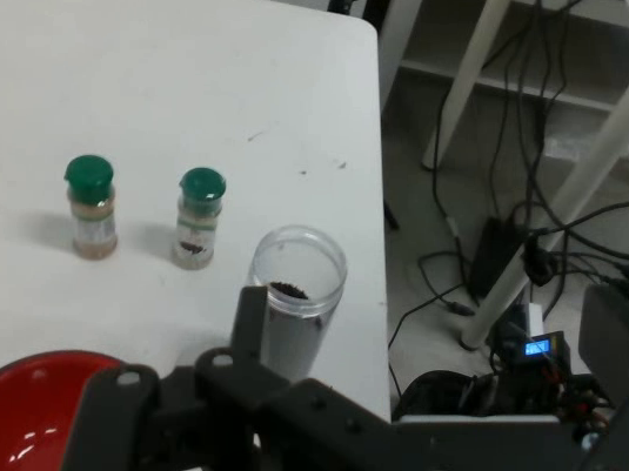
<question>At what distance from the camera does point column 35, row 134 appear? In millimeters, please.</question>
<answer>717 mm.</answer>
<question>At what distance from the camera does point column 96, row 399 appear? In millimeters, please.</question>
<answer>124 mm.</answer>
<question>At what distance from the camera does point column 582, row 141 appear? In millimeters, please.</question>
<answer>1665 mm.</answer>
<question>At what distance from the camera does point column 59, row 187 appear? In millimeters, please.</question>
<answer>682 mm.</answer>
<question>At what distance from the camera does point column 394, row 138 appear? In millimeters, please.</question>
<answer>1626 mm.</answer>
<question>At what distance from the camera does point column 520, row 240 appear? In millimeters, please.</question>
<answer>1462 mm.</answer>
